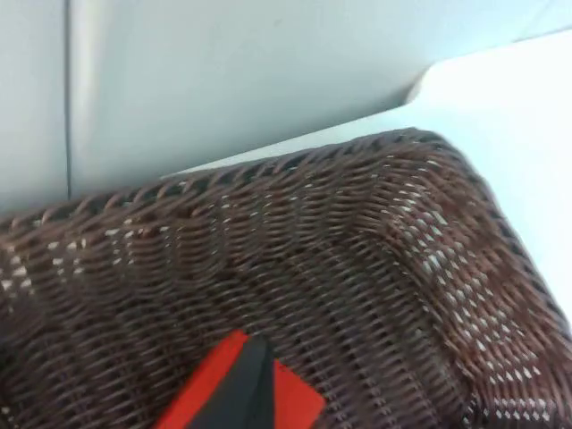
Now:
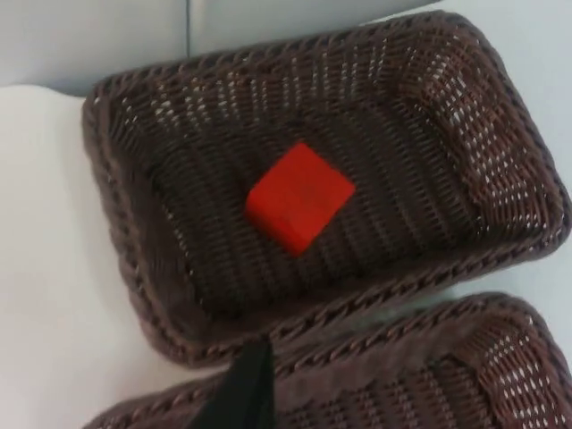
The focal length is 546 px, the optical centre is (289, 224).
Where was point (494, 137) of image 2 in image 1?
[488, 291]
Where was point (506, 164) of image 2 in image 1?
[506, 329]
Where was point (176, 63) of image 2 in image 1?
[40, 210]
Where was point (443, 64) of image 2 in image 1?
[416, 195]
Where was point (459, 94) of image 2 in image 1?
[437, 232]
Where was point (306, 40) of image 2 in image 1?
[243, 170]
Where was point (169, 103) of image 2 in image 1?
[25, 271]
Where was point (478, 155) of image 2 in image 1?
[466, 312]
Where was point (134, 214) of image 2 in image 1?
out of view
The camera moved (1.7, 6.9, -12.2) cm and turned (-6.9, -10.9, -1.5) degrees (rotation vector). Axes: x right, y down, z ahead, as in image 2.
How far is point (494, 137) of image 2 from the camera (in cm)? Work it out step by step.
Match in image 1: (488, 291)
Lens distortion: small
With the camera's turn undone = (488, 291) rotated by (6.9, 10.9, 1.5) degrees = (613, 235)
Disparity in x = 613 - 494 = 119 px
Pixels from centre = 613 - 289 = 324 px
Depth = (focal length · move right - pixels from centre · move ahead) / disparity = (546 · 1.7 - 324 · (-12.2)) / 119 = (928.2 - (-3952.8)) / 119 = 4881 / 119 = 41.0 cm
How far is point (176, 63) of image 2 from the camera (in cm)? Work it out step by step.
Match in image 1: (40, 210)
Lens distortion: small
With the camera's turn undone = (40, 210) rotated by (6.9, 10.9, 1.5) degrees = (156, 142)
Disparity in y = 142 - 63 = 79 px
Pixels from centre = 142 - 224 = -82 px
Depth = (focal length · move down - pixels from centre · move ahead) / disparity = (546 · 6.9 - (-82) · (-12.2)) / 79 = (3767.4 - 1000.4) / 79 = 2767 / 79 = 35.0 cm
